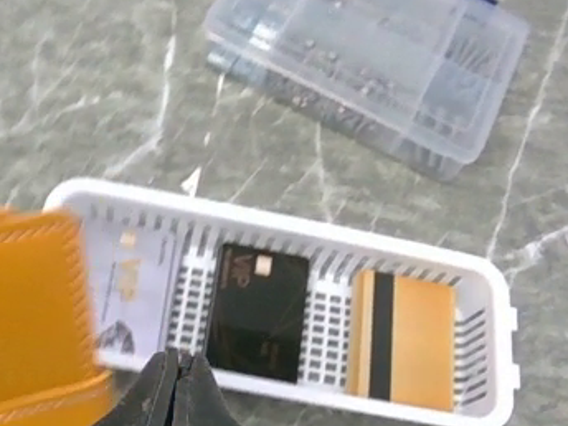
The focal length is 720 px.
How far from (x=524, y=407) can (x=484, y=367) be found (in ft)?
0.16

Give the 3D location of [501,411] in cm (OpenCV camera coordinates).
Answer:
(11.7, 10.8, 39.4)

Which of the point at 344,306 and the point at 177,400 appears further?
the point at 344,306

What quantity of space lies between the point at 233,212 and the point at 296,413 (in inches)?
4.78

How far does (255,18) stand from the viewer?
49.8cm

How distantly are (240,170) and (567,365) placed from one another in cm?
24.3

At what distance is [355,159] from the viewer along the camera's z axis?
20.03 inches

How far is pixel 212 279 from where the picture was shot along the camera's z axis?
43.0 cm

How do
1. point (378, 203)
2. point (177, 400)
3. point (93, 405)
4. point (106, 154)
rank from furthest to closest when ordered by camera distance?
point (378, 203) > point (106, 154) > point (93, 405) > point (177, 400)

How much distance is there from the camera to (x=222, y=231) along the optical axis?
42.5 centimetres

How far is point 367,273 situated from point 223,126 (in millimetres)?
143

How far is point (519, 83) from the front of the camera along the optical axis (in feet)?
1.91

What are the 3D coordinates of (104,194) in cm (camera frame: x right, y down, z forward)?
(-10.3, -1.1, 40.3)

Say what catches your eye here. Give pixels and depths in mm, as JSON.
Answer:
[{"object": "white basket", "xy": [286, 230], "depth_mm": 421}, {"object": "gold card", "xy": [400, 339], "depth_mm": 427}]

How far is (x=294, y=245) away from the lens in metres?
0.43

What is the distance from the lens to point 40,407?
0.16 metres

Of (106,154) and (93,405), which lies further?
(106,154)

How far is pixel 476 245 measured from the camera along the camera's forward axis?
49.6 centimetres
